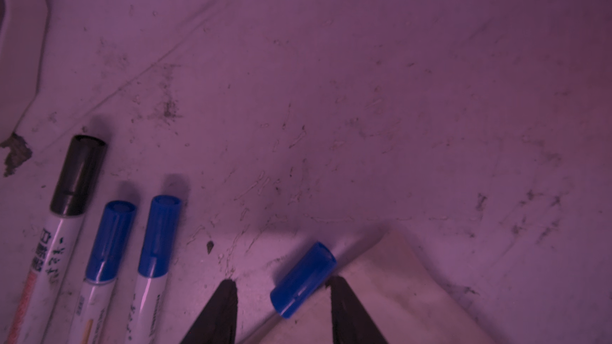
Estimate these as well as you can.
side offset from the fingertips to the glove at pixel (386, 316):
5.3 cm to the right
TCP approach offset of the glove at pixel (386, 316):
0.9 cm
